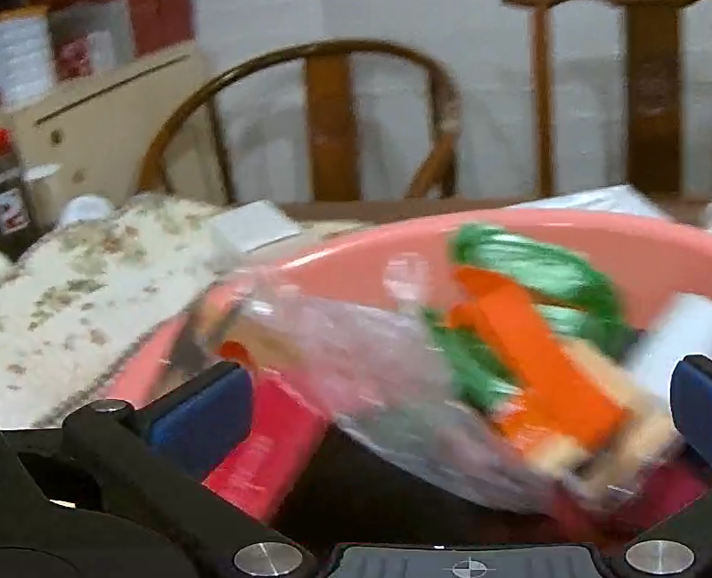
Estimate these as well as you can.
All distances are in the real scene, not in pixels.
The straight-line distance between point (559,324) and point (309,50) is 123.3 centimetres.
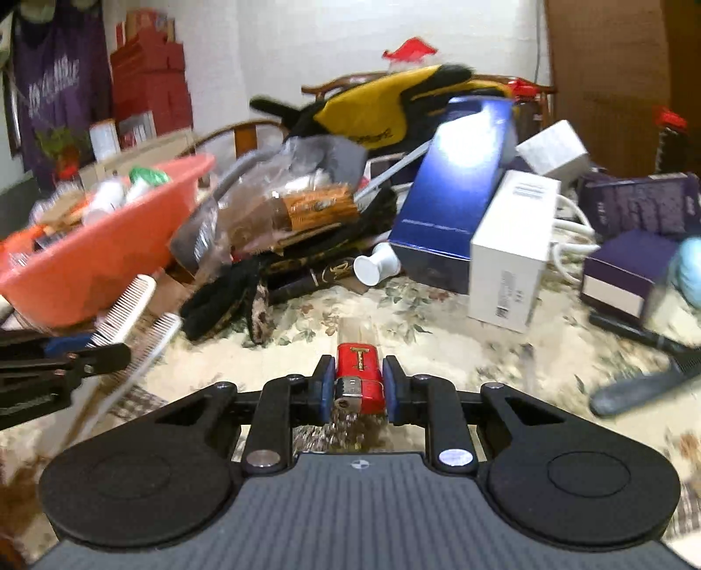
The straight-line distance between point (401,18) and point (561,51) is 69.2 centimetres.
